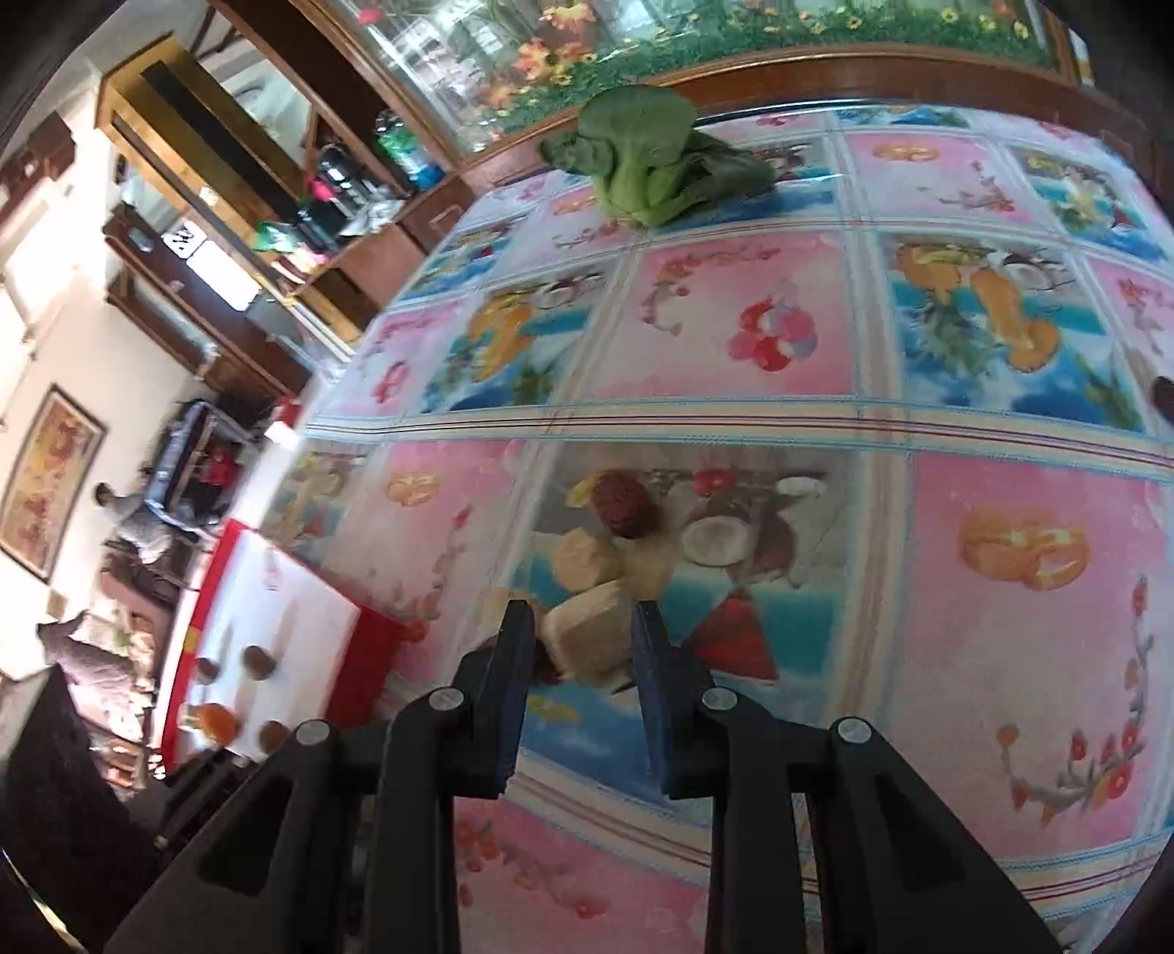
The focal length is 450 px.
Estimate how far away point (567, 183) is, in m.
0.379
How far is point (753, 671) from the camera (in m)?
0.116
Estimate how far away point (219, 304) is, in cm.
232.9
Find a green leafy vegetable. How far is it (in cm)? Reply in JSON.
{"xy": [642, 153], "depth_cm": 21.5}
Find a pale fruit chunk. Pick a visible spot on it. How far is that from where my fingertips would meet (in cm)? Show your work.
Where the fingertips would meet: at (585, 620), depth ≈ 12.9 cm
Pale fruit chunk: at (585, 561), depth ≈ 14.5 cm
Forward = object depth − fingertip depth = 14.5 − 12.9 = 1.6 cm
Right of the fingertips ≈ 0.0 cm
Down from the fingertips ≈ -1.5 cm
Distance = √(forward² + right² + down²) = √(1.6² + 0.0² + (-1.5)²) = 2.2 cm
